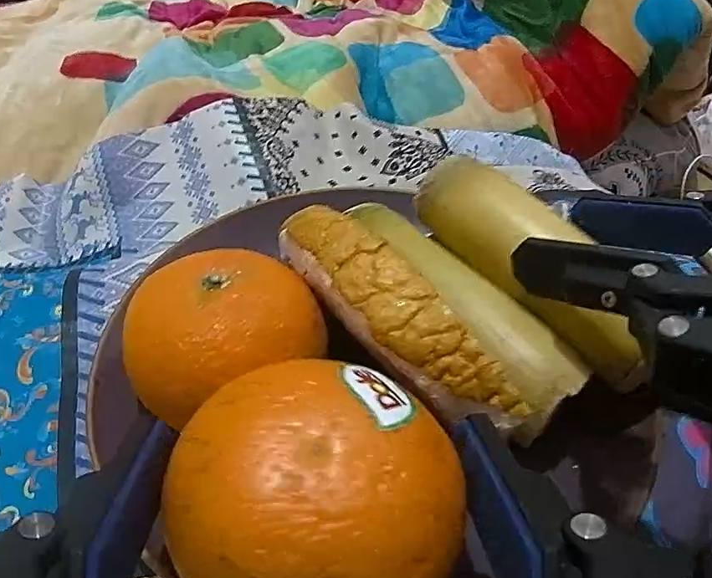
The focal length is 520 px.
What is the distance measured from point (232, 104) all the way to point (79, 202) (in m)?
0.134

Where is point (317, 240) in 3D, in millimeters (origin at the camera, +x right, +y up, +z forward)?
(-11, 15, 153)

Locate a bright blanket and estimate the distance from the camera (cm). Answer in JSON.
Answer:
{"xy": [397, 37], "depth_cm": 55.8}

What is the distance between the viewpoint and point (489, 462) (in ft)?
0.309

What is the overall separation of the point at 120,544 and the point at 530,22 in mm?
699

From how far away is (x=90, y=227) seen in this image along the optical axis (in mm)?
329

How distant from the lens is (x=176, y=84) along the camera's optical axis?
0.364 m

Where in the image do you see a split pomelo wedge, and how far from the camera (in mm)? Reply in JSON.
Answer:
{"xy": [397, 313], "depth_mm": 131}

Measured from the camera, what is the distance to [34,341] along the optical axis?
18.1 centimetres

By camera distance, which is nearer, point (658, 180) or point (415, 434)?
point (415, 434)

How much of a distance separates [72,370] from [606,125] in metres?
0.567

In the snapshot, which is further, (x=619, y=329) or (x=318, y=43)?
(x=318, y=43)

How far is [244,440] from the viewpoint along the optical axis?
3.32 inches

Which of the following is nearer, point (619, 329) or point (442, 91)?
point (619, 329)

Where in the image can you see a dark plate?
[113, 355]

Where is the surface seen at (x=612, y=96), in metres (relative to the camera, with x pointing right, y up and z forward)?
(0.295, 0.216, 0.504)

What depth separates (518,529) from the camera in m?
0.077

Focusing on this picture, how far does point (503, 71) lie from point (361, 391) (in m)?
0.512

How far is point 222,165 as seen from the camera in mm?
336

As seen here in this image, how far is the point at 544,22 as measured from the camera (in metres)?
0.565
